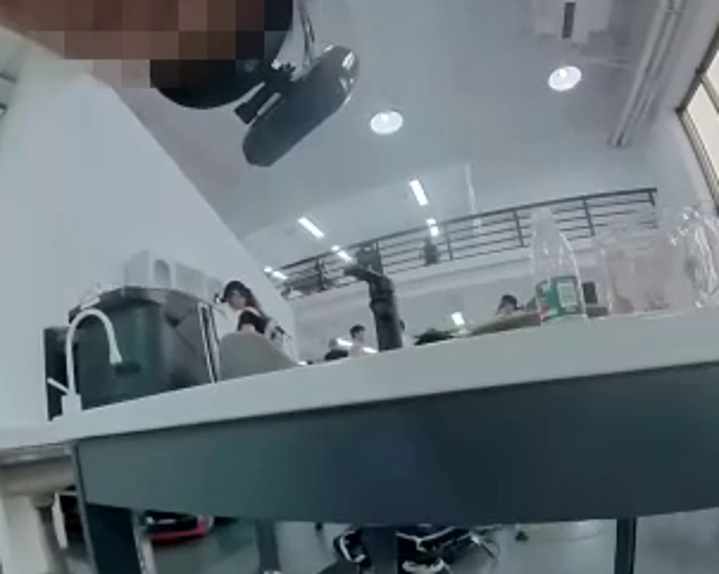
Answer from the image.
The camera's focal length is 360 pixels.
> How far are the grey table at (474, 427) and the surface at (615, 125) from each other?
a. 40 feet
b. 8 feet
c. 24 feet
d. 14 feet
c. 24 feet
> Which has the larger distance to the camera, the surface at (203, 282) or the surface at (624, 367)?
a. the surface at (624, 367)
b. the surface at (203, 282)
b. the surface at (203, 282)
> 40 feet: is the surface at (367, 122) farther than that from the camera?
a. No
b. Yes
a. No
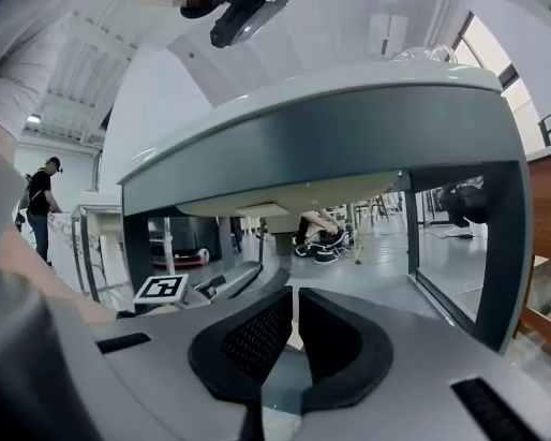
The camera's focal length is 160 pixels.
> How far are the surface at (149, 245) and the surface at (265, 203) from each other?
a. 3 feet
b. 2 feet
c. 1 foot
c. 1 foot
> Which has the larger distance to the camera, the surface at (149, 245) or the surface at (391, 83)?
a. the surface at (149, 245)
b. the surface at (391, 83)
a. the surface at (149, 245)
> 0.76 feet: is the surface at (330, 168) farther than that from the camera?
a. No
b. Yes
a. No
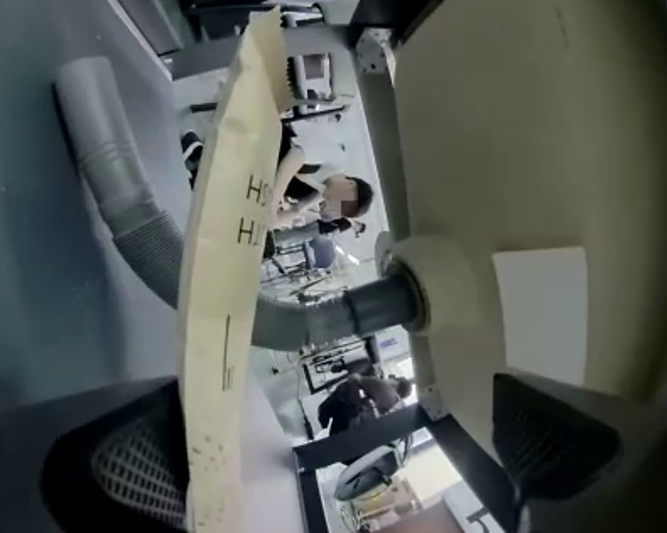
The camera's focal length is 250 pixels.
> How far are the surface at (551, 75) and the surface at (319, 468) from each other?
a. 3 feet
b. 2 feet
b. 2 feet
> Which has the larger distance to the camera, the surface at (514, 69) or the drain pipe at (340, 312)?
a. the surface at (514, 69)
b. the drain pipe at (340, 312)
b. the drain pipe at (340, 312)
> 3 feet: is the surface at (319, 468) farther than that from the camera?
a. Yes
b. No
b. No
